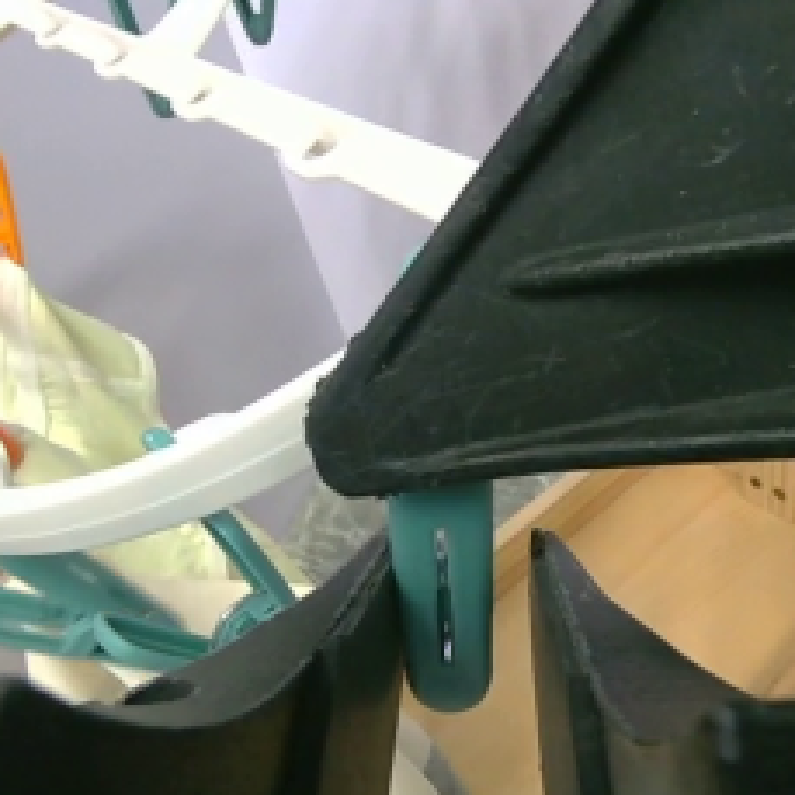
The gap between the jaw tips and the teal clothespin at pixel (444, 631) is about 3 centimetres.
